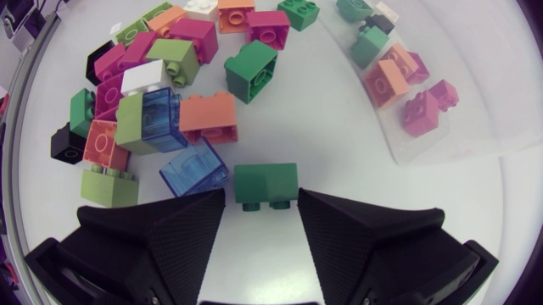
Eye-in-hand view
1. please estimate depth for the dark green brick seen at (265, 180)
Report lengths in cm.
About 10.9 centimetres.
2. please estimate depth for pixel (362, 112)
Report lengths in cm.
About 14.7 centimetres.
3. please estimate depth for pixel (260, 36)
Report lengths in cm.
About 13.5 centimetres.
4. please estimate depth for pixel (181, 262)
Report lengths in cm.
About 6.1 centimetres.
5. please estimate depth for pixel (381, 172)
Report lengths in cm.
About 13.4 centimetres.
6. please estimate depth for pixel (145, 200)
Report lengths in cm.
About 11.2 centimetres.
